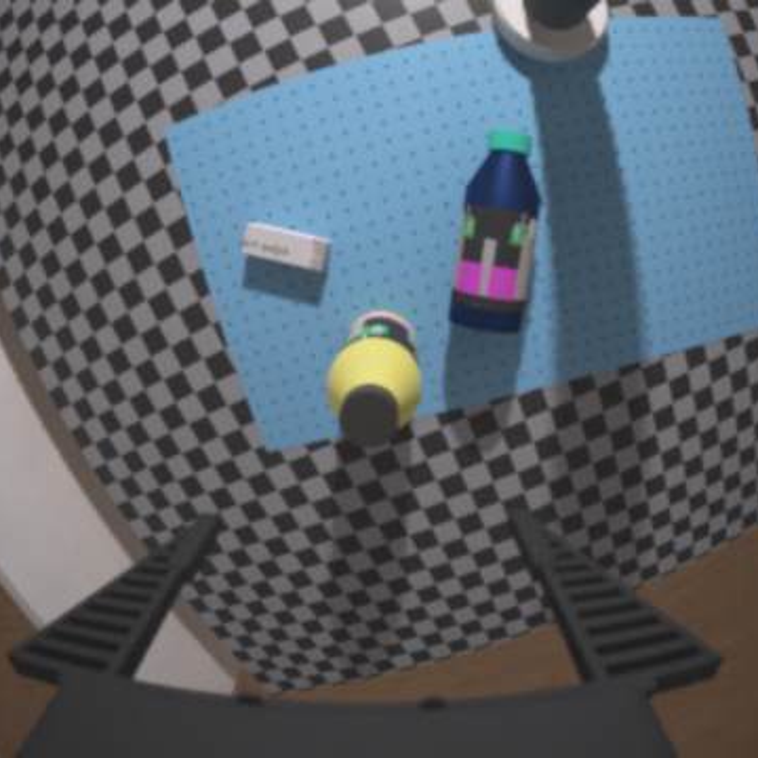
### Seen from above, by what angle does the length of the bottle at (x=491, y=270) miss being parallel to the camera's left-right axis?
84°

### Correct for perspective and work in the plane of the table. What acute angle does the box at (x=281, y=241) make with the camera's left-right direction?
15°

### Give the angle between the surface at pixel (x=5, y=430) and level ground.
90°

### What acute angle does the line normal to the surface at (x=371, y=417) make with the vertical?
0°

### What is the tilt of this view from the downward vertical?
18°

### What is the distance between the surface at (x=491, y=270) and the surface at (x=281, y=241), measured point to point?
15 centimeters

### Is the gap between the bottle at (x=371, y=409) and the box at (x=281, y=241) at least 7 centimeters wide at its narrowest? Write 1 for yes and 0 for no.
0

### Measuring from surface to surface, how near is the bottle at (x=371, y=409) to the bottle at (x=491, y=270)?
3 centimeters

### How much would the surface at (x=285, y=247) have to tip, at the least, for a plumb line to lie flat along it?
90°

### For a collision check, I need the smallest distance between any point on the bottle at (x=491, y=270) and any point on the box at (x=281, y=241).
9 centimeters

